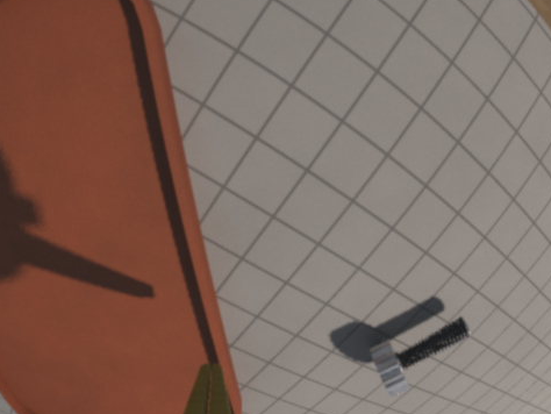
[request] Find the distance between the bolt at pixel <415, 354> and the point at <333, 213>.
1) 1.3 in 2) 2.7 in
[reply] 2
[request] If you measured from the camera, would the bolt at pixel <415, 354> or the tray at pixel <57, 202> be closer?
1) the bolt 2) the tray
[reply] 2
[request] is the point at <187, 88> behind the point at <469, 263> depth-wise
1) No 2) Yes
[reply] 1
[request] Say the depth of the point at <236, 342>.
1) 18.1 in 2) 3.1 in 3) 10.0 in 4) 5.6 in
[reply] 4
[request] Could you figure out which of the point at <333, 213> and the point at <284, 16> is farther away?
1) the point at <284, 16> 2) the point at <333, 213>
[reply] 2
